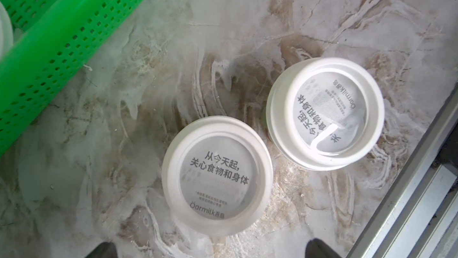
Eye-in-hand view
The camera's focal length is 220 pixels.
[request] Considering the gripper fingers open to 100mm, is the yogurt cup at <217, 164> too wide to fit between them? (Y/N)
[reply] N
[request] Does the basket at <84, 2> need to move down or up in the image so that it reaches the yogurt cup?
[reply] down
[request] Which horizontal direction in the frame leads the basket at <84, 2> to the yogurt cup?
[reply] right
